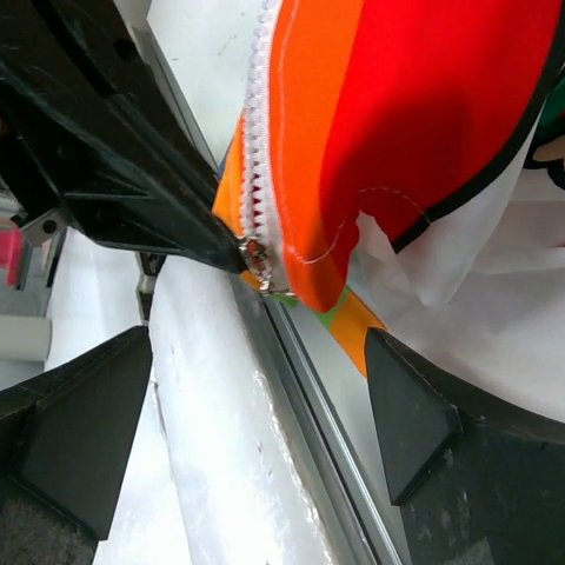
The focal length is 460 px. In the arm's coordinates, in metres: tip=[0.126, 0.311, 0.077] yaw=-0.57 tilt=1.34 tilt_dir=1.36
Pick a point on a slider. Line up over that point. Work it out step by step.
Slider: at (258, 264)
Going straight down, the gripper lands at: (382, 351)
Error right in the picture ≈ 0.012 m, after correcting for the viewing angle (in raw pixels, the point is left of the landing spot)
Error up in the picture ≈ 0.021 m
Picture right, in the arm's axes = (cos(yaw), sin(yaw)) = (cos(-0.57), sin(-0.57)) = (0.842, -0.540)
Picture up, in the arm's axes = (-sin(yaw), cos(yaw)) = (0.540, 0.842)
Move = error right × picture right + error up × picture up = 0.012 × (0.842, -0.540) + 0.021 × (0.540, 0.842) = (0.021, 0.011) m
New position = tip + move = (0.126, 0.311) + (0.021, 0.011) = (0.147, 0.322) m
Length of the move = √(0.021² + 0.011²) = 0.024 m
Lined up before the move (within 0.02 m)? 0.024 ≥ 0.02, so no
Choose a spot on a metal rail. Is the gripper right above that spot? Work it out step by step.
Metal rail: at (325, 412)
Going straight down, the gripper lands at: (382, 351)
Error right in the picture ≈ -0.041 m
Error up in the picture ≈ -0.023 m
Picture right, in the arm's axes = (cos(yaw), sin(yaw)) = (cos(-0.57), sin(-0.57)) = (0.842, -0.540)
Picture up, in the arm's axes = (-sin(yaw), cos(yaw)) = (0.540, 0.842)
Move = error right × picture right + error up × picture up = -0.041 × (0.842, -0.540) + (-0.023) × (0.540, 0.842) = (-0.047, 0.003) m
New position = tip + move = (0.126, 0.311) + (-0.047, 0.003) = (0.079, 0.314) m
Length of the move = √((-0.047)² + 0.003²) = 0.047 m
Lined up (within 0.02 m)? 0.047 ≥ 0.02, so no
